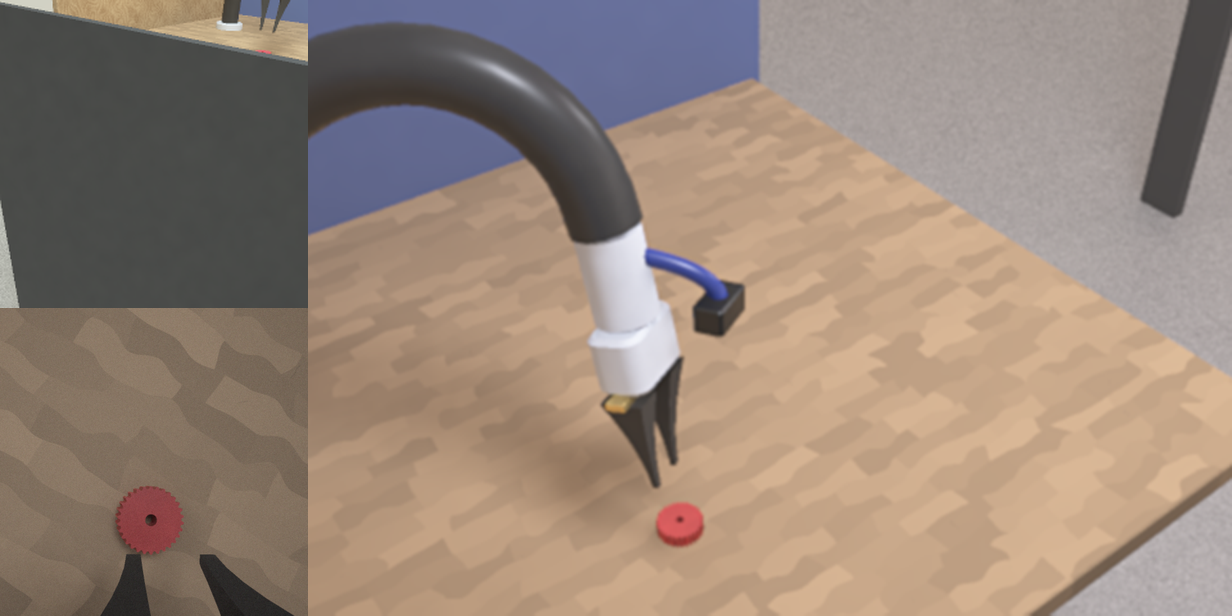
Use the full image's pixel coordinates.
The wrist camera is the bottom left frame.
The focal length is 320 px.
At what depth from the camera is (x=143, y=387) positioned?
21.0cm

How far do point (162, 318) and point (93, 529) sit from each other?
144mm

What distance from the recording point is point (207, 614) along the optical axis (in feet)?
0.693

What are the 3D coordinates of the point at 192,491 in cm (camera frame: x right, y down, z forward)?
(2.5, 1.9, 21.4)

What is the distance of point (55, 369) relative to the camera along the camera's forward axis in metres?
0.198

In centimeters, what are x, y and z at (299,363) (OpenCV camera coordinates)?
(10.1, -6.8, 23.6)

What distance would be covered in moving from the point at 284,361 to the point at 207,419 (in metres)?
0.071

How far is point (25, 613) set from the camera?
186 mm

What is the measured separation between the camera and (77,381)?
201 mm

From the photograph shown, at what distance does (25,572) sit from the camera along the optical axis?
188mm

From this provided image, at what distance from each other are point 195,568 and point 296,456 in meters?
0.102

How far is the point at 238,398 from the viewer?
0.224 meters

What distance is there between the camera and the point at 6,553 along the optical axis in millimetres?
186

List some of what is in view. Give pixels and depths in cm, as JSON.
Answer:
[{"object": "gear", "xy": [158, 525], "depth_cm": 19.4}]
